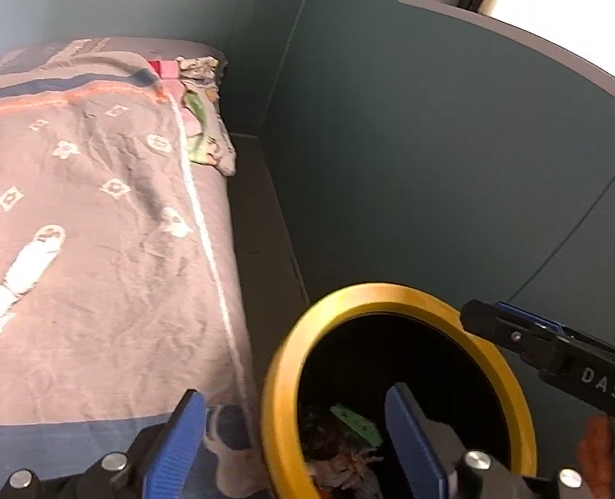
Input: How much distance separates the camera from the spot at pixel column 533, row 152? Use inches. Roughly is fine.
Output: 15 in
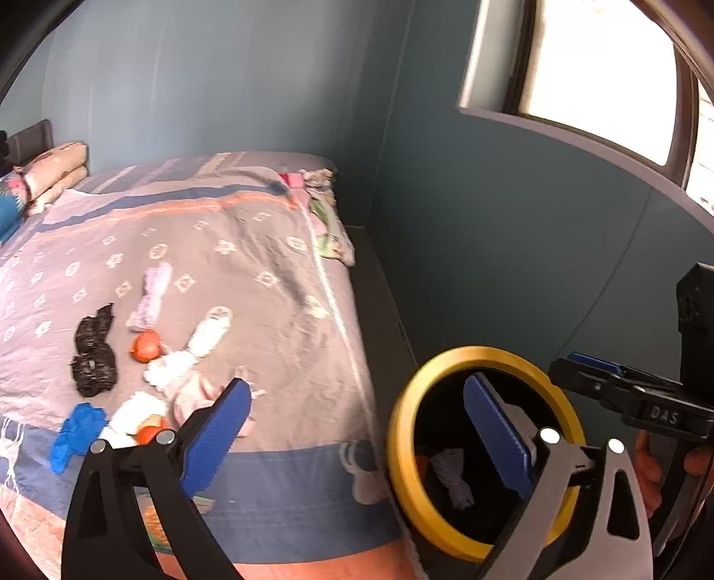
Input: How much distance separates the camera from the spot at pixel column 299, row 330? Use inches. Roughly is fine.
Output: 15 in
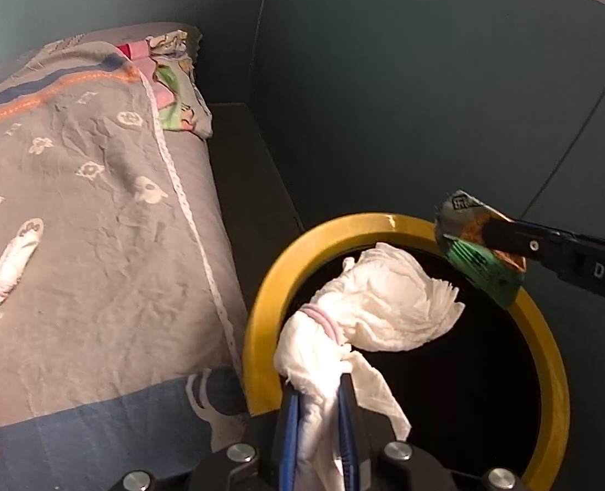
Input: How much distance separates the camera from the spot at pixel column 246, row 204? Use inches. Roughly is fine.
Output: 43 in
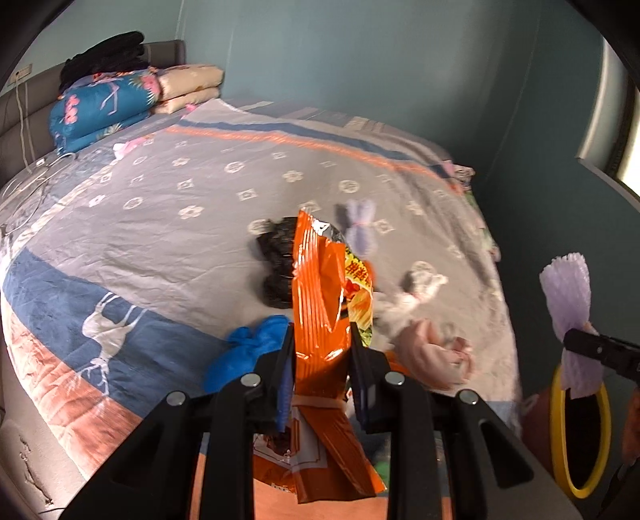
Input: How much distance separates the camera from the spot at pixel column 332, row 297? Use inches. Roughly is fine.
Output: 4 in
